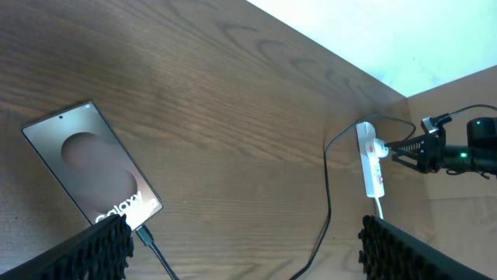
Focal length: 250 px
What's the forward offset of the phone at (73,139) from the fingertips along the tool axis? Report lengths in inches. That'd be 7.4 inches.
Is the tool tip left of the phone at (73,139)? no
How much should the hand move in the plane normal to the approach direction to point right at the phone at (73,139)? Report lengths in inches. Move 8.1 inches to the left and 2.1 inches down.
